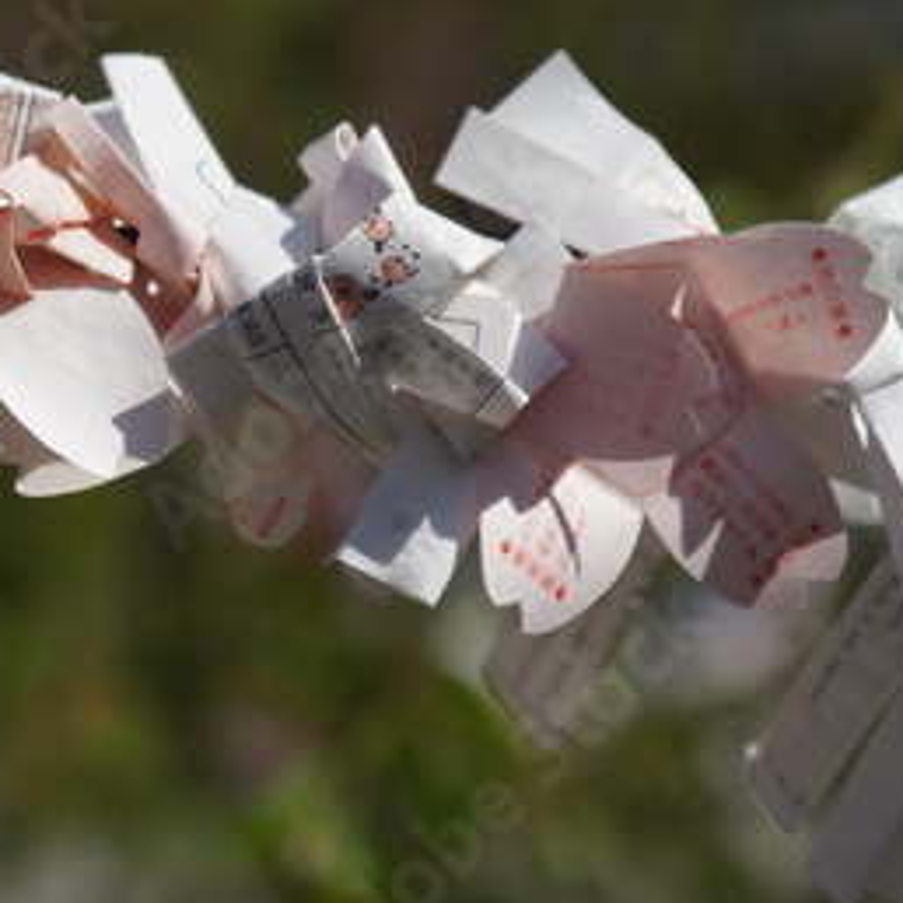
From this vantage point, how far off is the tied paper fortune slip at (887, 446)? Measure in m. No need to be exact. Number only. 0.43
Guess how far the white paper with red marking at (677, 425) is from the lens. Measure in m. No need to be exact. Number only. 0.43
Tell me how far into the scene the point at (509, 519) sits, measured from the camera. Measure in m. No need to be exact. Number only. 0.43
